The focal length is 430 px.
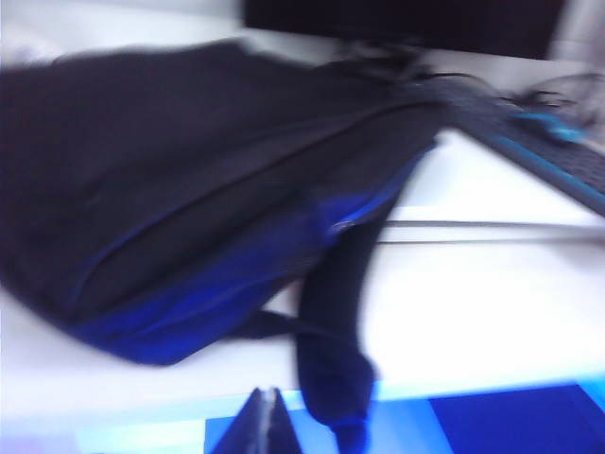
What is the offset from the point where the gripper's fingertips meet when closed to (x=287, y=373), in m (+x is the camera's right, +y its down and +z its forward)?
(-0.008, 0.069, 0.223)

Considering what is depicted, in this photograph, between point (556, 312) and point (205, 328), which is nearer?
point (205, 328)

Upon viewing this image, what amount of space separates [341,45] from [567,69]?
1.606 ft

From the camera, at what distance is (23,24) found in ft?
2.093

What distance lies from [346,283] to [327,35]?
17.67 inches

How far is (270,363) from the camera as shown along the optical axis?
12.68 inches

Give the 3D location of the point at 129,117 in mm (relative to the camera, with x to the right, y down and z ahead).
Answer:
(-140, -85, 332)

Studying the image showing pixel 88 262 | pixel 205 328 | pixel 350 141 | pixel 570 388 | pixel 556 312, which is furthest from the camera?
pixel 570 388

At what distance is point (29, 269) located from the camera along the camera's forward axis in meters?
0.260

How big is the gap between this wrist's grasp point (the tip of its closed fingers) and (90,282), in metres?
0.193

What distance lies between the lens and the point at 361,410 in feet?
0.931

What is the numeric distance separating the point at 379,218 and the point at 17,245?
0.925 feet

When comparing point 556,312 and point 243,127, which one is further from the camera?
point 556,312

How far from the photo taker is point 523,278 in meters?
0.465

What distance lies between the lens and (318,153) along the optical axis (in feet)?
1.124

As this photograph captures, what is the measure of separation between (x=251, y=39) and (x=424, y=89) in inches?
11.48

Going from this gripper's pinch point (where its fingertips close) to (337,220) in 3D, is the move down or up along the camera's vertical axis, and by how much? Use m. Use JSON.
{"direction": "up", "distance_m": 0.044}

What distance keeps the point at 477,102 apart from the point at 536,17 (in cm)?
17.4

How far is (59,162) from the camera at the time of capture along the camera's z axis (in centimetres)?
29.1

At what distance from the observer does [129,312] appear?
0.251 meters

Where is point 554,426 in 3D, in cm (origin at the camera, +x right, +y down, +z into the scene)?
(43.1, 35.0, 76.1)

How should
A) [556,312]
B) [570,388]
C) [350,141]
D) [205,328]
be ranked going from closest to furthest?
[205,328] < [350,141] < [556,312] < [570,388]

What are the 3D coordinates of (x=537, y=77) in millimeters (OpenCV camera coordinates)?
(454, -303, 864)

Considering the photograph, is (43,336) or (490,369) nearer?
(43,336)

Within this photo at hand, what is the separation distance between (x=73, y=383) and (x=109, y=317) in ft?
0.237

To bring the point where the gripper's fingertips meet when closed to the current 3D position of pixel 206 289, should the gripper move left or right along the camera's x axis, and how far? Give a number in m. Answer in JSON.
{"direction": "left", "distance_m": 0.056}

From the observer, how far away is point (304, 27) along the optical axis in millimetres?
647
